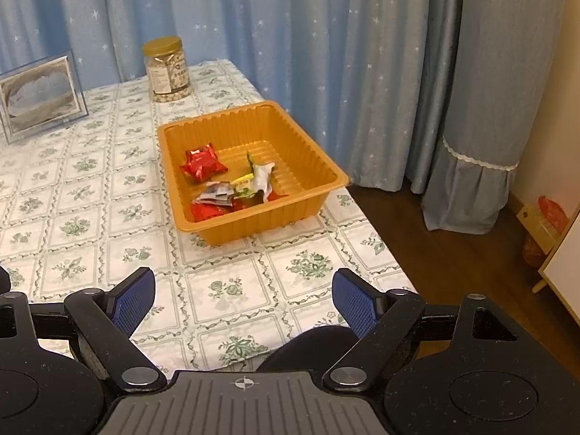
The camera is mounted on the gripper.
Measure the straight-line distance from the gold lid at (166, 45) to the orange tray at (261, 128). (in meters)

0.334 meters

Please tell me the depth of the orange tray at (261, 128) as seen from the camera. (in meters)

0.635 meters

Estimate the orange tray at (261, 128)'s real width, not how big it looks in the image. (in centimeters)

21.6 centimeters

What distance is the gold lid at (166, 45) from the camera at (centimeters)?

76.5 centimeters

